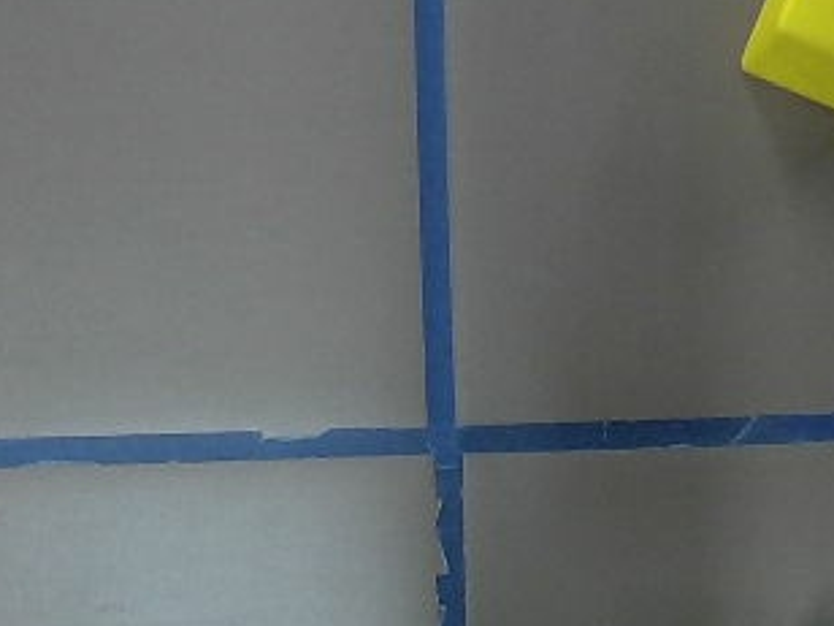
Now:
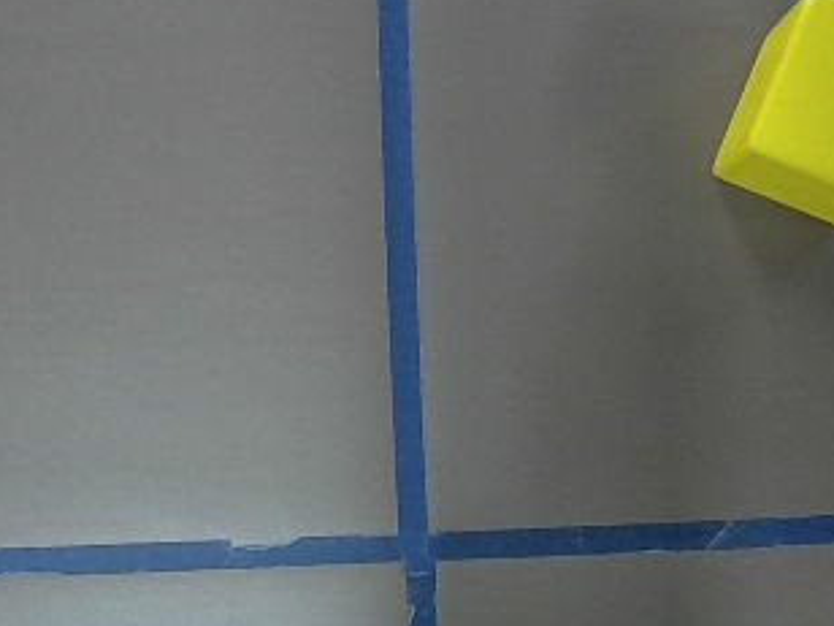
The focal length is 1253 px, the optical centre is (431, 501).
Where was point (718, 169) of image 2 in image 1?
[746, 62]
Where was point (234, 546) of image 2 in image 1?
[265, 437]
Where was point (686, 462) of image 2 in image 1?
[711, 357]
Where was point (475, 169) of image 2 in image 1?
[505, 64]
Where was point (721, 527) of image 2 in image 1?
[745, 422]
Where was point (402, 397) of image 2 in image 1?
[431, 290]
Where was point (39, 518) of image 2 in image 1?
[74, 409]
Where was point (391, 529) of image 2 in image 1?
[419, 422]
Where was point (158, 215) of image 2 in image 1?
[193, 108]
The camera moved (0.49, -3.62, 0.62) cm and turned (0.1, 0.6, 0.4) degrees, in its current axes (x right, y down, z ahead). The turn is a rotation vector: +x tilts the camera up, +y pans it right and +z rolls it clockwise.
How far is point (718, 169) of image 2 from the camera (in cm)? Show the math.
Match in image 1: (746, 62)
Lens distortion: small
Corrected for the turn = (746, 62) rotated by (-0.1, -0.6, -0.4) degrees = (729, 63)
Shift in y = 63 - 169 = -106 px
Pixels from centre = 63 - 501 = -438 px
Depth = (focal length * move down - pixels from centre * move ahead) / shift = (1253 * (-3.62) - (-438) * 0.62) / (-106) = (-4535.86 - (-271.56)) / (-106) = -4264.3 / (-106) = 40.2 cm
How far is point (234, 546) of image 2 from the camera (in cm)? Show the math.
Match in image 1: (265, 437)
Lens distortion: small
Corrected for the turn = (265, 437) rotated by (-0.1, -0.6, -0.4) degrees = (251, 440)
Shift in y = 440 - 546 = -106 px
Pixels from centre = 440 - 501 = -61 px
Depth = (focal length * move down - pixels from centre * move ahead) / shift = (1253 * (-3.62) - (-61) * 0.62) / (-106) = (-4535.86 - (-37.82)) / (-106) = -4498.04 / (-106) = 42.4 cm
